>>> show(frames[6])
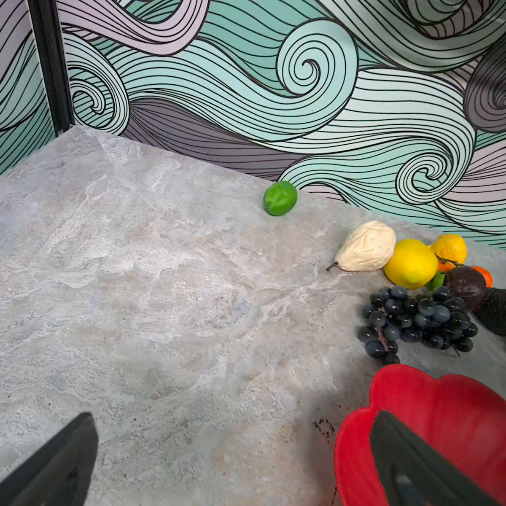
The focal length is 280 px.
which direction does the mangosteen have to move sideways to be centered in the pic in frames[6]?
left
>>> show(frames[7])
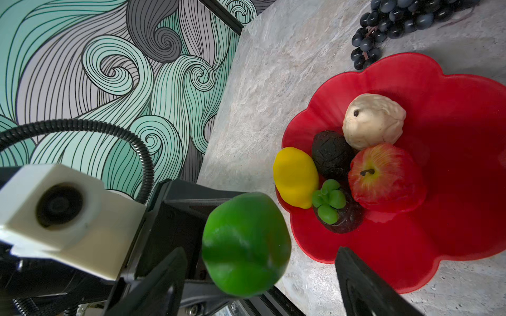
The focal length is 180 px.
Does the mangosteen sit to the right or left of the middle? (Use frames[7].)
right
